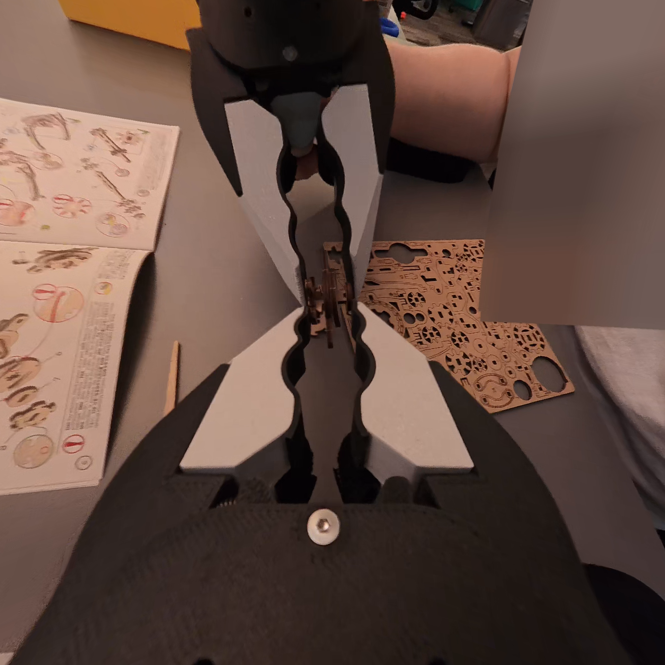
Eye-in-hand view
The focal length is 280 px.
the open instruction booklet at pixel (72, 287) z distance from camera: 15.9 centimetres.
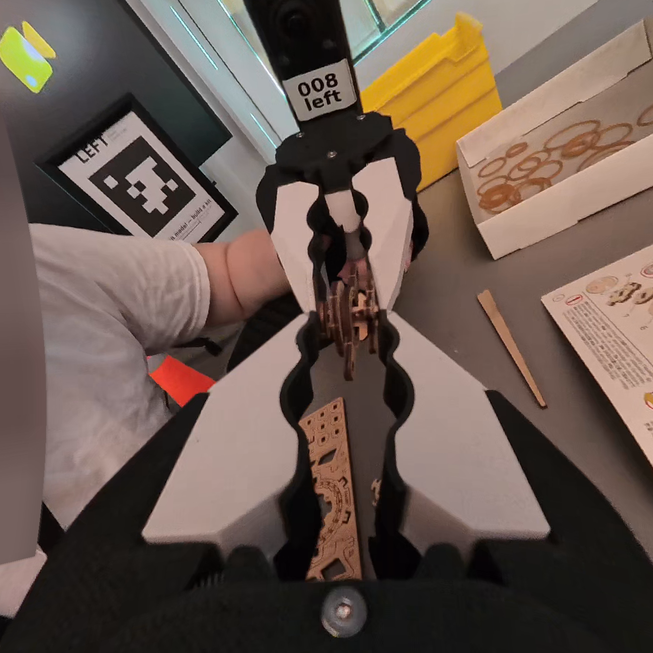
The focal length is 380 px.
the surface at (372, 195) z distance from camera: 19.7 centimetres.
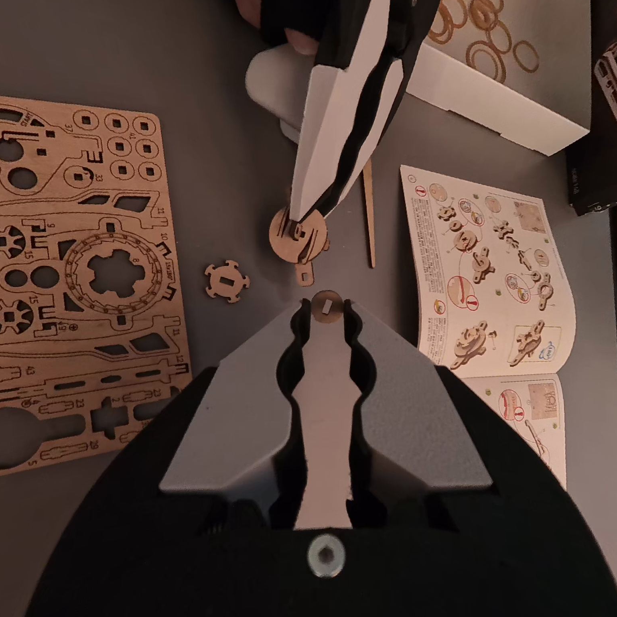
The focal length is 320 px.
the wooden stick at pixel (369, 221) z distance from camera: 21.0 centimetres.
